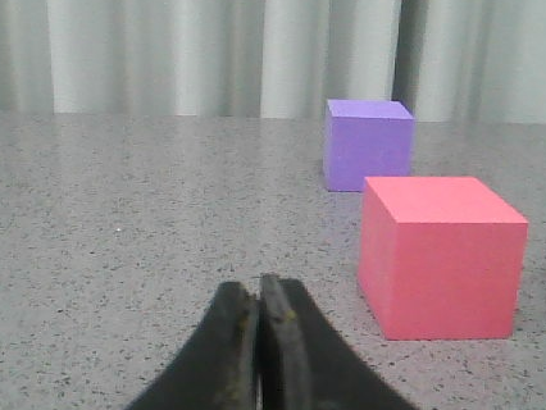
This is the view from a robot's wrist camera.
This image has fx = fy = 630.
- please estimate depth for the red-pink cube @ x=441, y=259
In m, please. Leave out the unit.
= 0.286
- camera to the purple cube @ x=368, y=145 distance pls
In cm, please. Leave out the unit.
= 47.1
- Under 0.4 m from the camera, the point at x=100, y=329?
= Yes
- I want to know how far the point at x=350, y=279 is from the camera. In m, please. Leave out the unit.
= 0.353
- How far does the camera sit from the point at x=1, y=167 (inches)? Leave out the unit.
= 20.3
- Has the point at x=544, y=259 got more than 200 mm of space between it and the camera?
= Yes
